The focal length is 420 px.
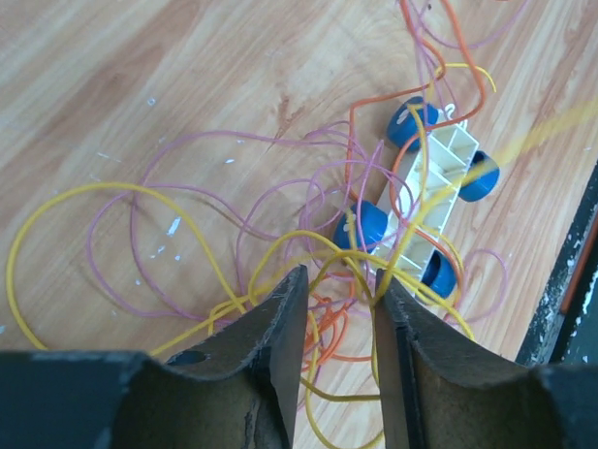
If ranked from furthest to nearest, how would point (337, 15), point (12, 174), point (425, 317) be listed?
point (337, 15) > point (12, 174) > point (425, 317)

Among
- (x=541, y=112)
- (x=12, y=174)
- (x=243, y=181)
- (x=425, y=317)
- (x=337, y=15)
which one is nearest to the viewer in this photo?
(x=425, y=317)

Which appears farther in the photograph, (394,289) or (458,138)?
(458,138)

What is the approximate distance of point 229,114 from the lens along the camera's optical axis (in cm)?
19.9

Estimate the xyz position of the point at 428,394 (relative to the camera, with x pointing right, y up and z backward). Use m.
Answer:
(0.019, -0.024, -0.058)

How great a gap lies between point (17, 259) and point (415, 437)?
16.0cm

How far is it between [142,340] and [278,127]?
0.370 ft

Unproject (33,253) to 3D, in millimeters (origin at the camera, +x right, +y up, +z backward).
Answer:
(-99, -11, -168)

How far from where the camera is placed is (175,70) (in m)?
0.192

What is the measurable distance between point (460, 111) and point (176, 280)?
0.624ft

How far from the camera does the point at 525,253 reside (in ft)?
0.860

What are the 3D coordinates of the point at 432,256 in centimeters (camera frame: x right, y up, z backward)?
(6.8, -1.6, -20.6)

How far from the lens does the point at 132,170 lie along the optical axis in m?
0.182

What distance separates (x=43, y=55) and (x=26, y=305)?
96 millimetres

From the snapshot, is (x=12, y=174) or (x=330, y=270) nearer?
(x=12, y=174)

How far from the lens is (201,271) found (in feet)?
0.618

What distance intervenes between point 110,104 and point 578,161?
0.998 ft

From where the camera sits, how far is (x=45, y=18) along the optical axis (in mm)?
176

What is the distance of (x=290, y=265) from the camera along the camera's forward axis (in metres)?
0.203

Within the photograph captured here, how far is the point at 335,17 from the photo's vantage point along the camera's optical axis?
0.734 feet

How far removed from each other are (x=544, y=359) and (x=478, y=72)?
19.6cm

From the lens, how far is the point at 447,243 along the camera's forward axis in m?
0.236

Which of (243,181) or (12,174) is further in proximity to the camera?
(243,181)
